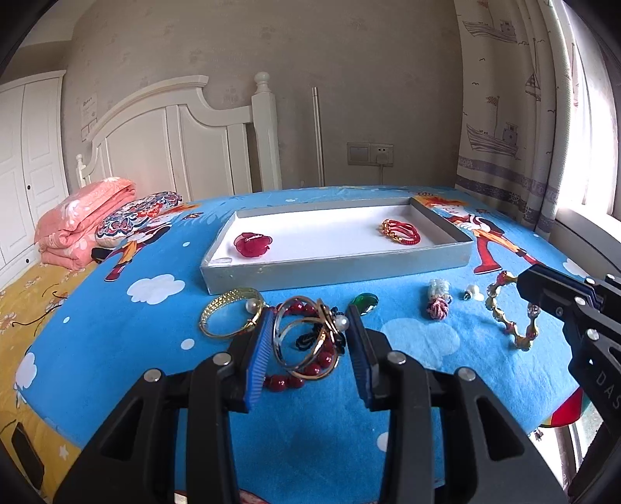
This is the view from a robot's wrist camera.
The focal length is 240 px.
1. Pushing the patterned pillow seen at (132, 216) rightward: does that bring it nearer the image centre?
Yes.
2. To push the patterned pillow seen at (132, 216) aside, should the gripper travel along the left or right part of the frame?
Left.
